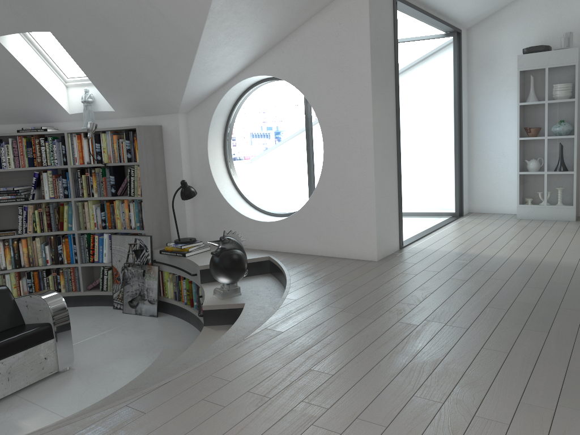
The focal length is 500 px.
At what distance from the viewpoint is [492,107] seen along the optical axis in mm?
6615

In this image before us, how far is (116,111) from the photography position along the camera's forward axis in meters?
5.77

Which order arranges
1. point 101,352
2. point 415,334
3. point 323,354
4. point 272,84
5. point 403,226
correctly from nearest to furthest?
point 323,354 < point 415,334 < point 101,352 < point 403,226 < point 272,84

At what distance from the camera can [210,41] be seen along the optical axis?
423 cm

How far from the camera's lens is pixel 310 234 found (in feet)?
16.0

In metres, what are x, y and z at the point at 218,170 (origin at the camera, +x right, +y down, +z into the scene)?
(-0.79, -0.36, 5.60)

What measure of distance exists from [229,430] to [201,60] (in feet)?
11.1

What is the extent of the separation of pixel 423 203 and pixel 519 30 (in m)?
22.2

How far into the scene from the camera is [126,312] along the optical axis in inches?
219

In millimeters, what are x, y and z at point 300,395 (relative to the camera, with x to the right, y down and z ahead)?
(46, 846, 2199)

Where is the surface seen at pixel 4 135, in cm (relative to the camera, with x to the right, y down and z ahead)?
(-317, -74, 558)

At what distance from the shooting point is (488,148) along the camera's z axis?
6.71 m

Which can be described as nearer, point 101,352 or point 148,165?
point 101,352

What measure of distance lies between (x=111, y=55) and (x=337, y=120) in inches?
87.5

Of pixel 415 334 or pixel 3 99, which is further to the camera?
pixel 3 99

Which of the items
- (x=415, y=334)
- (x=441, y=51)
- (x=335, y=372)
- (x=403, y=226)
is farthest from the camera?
(x=441, y=51)

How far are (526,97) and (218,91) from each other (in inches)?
970

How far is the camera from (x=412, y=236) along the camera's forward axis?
5449mm

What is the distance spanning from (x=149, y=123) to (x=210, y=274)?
207 centimetres

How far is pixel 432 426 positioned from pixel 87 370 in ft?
10.5

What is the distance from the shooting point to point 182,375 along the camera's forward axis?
2449mm

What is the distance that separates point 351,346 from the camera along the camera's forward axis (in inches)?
106

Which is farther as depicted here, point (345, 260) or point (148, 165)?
point (148, 165)
